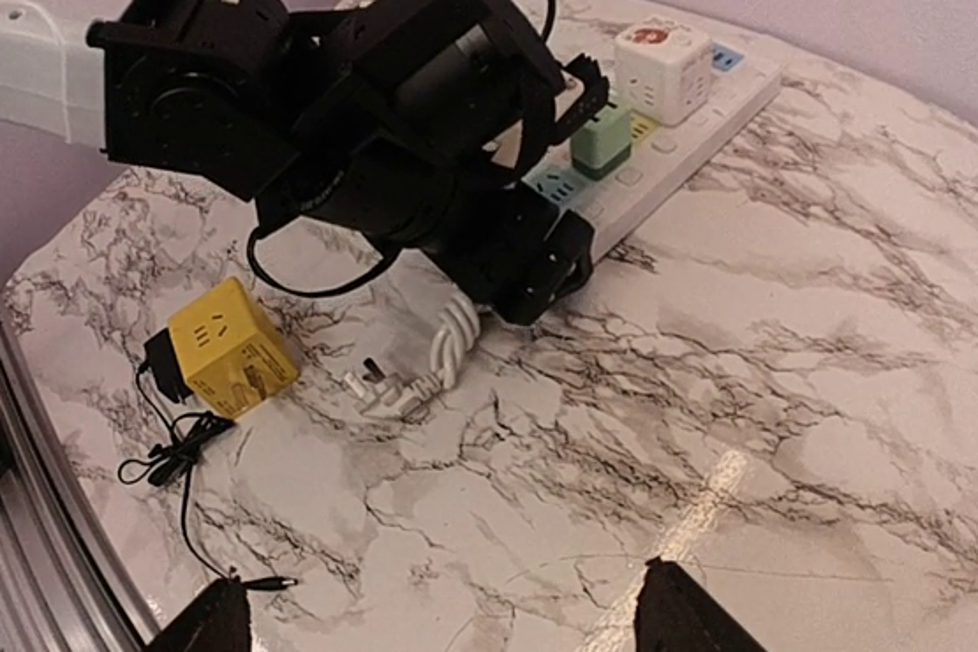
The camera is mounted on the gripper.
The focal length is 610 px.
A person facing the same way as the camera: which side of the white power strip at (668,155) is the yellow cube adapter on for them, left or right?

left

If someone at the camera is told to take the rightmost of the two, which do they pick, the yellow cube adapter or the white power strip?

the white power strip

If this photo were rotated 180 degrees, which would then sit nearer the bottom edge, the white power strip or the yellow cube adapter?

the white power strip

